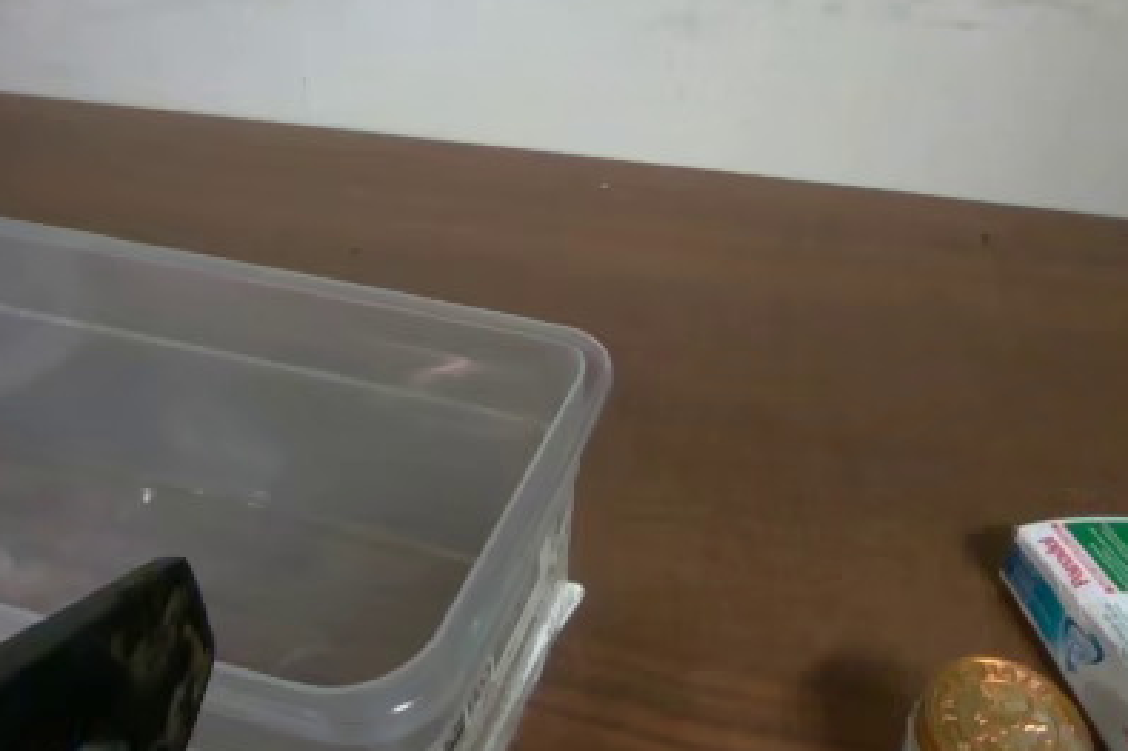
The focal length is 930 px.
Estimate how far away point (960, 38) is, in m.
0.575
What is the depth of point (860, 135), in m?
0.615
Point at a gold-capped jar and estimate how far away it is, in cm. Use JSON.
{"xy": [998, 732], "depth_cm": 21.9}
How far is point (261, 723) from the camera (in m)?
0.165
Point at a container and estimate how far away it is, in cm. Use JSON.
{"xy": [301, 429], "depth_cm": 30.8}
